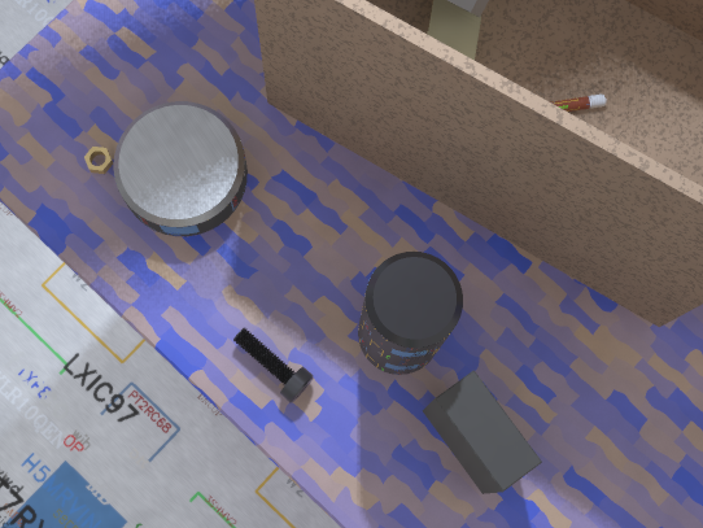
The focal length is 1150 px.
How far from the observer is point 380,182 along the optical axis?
77.2 centimetres

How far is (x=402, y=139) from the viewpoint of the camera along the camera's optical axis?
2.284 feet

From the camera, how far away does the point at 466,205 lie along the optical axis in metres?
0.746

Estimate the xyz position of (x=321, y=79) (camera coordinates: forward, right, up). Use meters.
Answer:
(0.679, -0.018, 0.109)

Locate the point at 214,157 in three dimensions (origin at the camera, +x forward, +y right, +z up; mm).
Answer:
(736, -88, 68)

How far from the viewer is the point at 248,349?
73.1 centimetres

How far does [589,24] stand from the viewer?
2.611 feet

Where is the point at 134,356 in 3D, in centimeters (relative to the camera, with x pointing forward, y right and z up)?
(145.5, -27.5, -11.7)

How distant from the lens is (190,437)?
1436 mm

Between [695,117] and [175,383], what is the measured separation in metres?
0.844

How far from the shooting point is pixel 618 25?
0.796m

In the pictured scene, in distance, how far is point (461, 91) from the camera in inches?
22.83

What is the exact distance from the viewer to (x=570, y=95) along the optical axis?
78.5 centimetres
